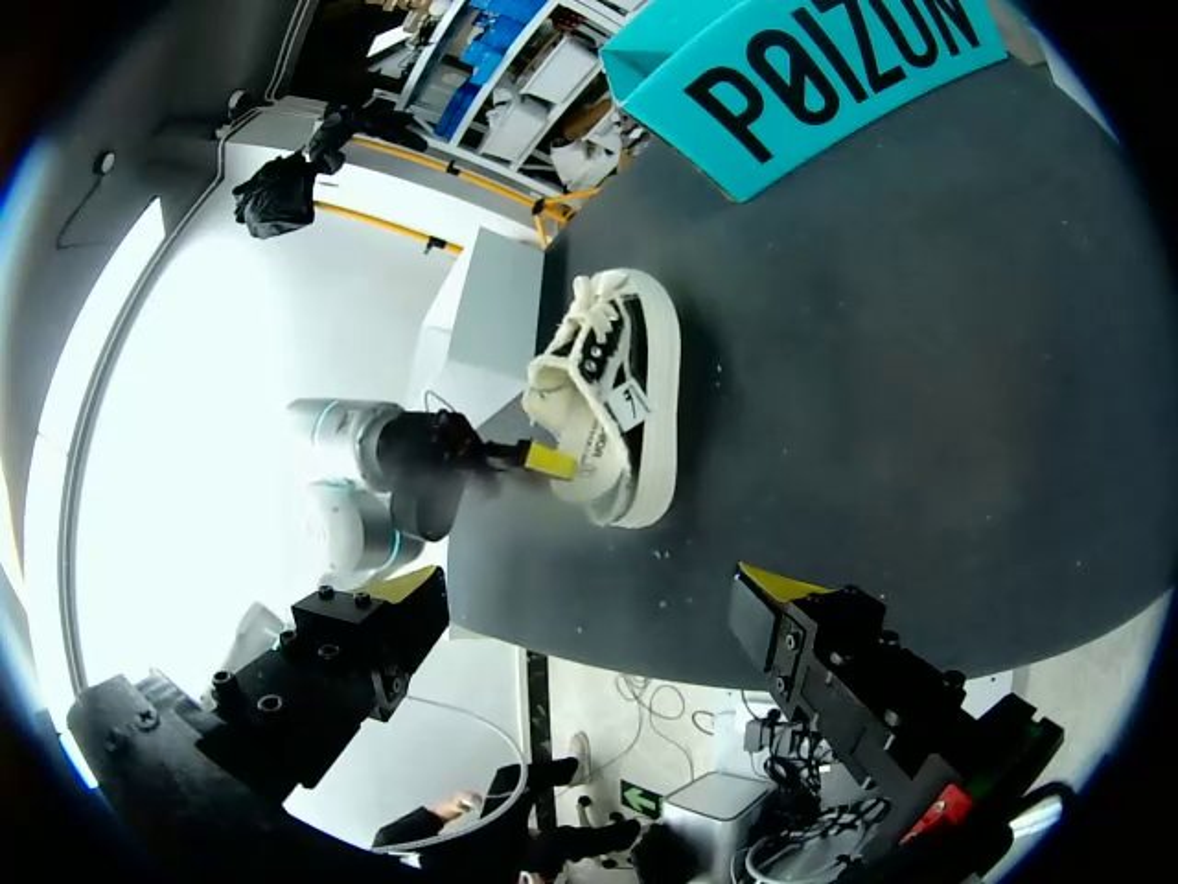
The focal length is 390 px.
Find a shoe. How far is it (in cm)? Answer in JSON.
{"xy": [602, 385], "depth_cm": 30.9}
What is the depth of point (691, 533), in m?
0.294
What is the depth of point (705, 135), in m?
0.242
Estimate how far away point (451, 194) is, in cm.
186.9
